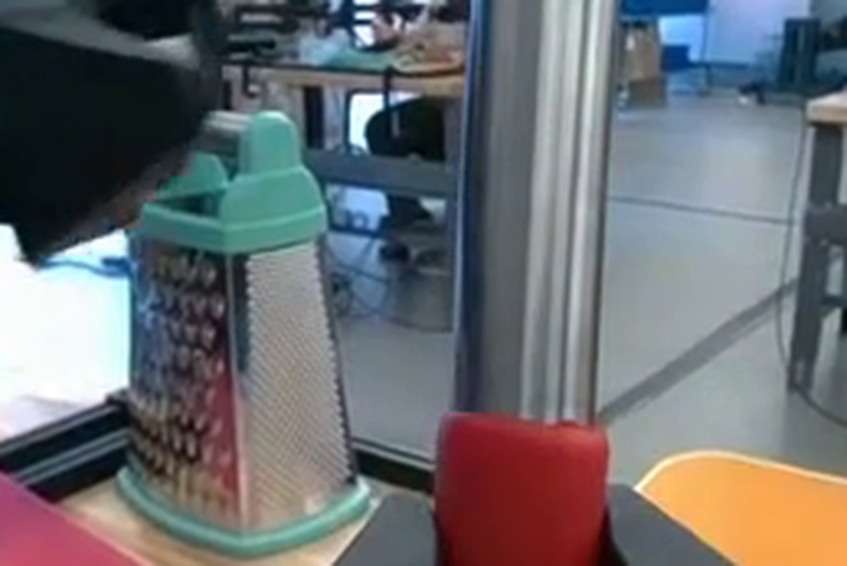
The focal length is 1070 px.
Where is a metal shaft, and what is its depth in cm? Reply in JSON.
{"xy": [544, 34], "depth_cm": 9.0}
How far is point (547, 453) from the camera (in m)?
0.090
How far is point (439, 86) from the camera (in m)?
3.393
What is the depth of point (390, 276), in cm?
412.1
